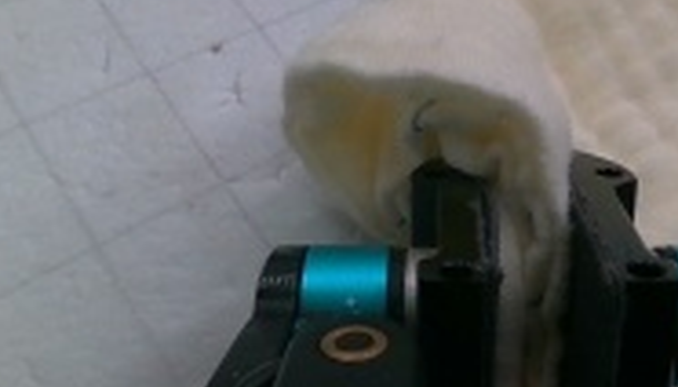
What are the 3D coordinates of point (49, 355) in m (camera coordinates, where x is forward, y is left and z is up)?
(0.108, 0.037, -0.021)

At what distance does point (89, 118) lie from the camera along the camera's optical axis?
0.13 meters

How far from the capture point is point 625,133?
0.10m

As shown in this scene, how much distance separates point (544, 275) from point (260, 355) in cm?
3.4

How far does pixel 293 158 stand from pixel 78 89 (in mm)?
35

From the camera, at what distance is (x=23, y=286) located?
0.11 meters

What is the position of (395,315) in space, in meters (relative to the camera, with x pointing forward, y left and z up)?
(0.077, -0.006, -0.012)

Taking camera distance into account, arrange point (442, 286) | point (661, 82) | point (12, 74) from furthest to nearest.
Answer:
1. point (12, 74)
2. point (661, 82)
3. point (442, 286)

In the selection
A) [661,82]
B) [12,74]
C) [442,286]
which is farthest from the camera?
[12,74]

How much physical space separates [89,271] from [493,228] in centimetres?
5.9

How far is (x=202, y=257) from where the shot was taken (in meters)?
0.12

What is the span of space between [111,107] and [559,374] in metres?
0.08

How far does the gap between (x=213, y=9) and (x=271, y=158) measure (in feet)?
0.11

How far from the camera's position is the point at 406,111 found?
89 mm

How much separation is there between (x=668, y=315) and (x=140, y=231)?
0.07 meters

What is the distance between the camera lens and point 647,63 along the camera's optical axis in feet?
0.36

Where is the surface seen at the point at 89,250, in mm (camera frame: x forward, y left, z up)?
(115, 34, -8)

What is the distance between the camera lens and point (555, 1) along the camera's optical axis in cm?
10.8

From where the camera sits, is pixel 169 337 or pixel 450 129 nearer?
pixel 450 129

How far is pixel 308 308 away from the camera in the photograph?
0.08 metres

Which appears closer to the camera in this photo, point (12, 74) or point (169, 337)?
point (169, 337)

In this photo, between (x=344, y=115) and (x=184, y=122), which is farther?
(x=184, y=122)

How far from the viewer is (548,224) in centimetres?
8.8
